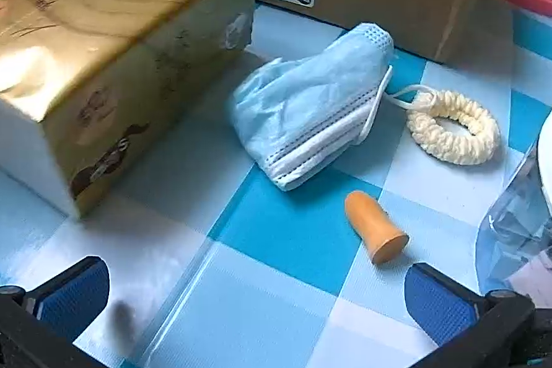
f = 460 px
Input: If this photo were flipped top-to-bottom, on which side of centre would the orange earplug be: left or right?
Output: right
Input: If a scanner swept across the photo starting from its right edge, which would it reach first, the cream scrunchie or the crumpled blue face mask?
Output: the cream scrunchie
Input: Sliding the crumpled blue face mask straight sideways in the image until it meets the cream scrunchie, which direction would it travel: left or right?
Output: right
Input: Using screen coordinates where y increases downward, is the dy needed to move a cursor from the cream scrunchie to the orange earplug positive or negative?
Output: positive
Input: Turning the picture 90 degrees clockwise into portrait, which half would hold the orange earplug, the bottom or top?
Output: bottom
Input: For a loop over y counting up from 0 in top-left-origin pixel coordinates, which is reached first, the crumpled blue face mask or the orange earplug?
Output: the crumpled blue face mask
